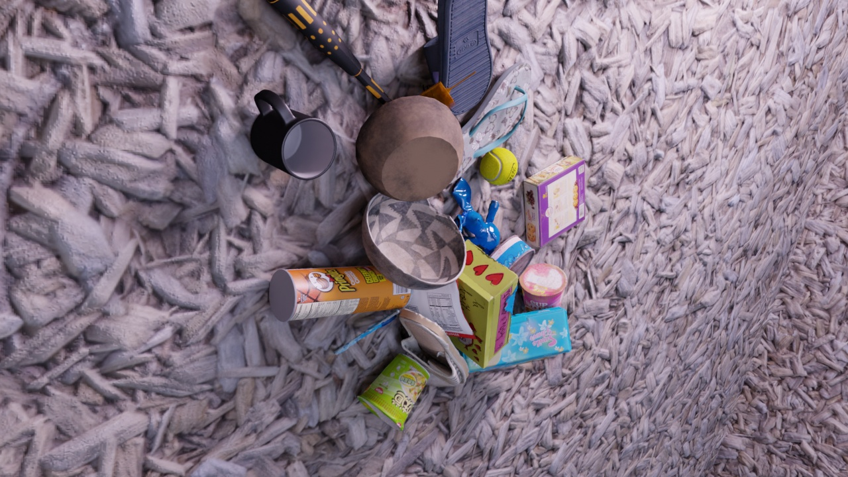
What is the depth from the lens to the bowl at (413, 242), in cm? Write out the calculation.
Opposite edges: (362, 241), (464, 241)
Real size across the line of sight ≈ 16.0 cm
Size in the image = 464 − 362 = 102 px
Focal length ≈ 610 px
Depth = focal length × real size ÷ size in the image = 610 × 16.0 ÷ 102 = 95.7 cm
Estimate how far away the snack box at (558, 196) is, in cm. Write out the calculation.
Opposite edges: (582, 159), (535, 248)
Real size across the line of sight ≈ 20.5 cm
Size in the image = √((582 − 535)² + (248 − 159)²) = 101 px
Depth = focal length × real size ÷ size in the image = 610 × 20.5 ÷ 101 = 123.8 cm
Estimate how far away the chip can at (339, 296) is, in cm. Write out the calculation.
Opposite edges: (269, 296), (409, 289)
Real size across the line of sight ≈ 21.5 cm
Size in the image = √((409 − 269)² + (296 − 289)²) = 140 px
Depth = focal length × real size ÷ size in the image = 610 × 21.5 ÷ 140 = 93.7 cm
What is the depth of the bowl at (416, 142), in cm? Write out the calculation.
Opposite edges: (355, 148), (463, 148)
Real size across the line of sight ≈ 15.8 cm
Size in the image = 463 − 355 = 108 px
Depth = focal length × real size ÷ size in the image = 610 × 15.8 ÷ 108 = 89.2 cm
